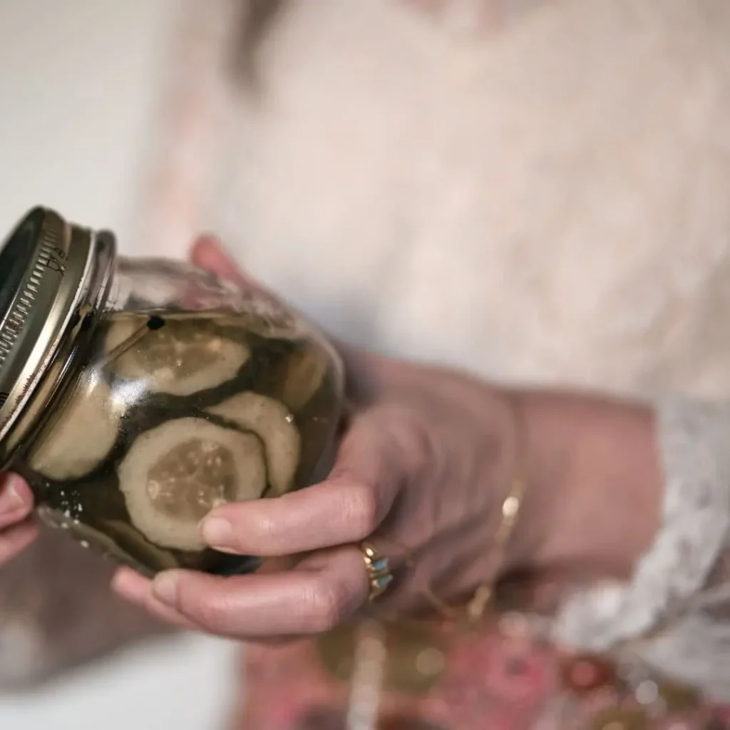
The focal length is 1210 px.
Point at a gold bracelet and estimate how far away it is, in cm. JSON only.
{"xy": [495, 552], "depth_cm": 42.3}
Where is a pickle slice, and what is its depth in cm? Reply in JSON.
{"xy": [188, 477], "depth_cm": 31.2}
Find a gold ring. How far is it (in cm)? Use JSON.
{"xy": [376, 571], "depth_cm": 33.9}
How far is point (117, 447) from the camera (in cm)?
30.8
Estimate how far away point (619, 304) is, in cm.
46.0
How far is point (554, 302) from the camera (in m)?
0.47
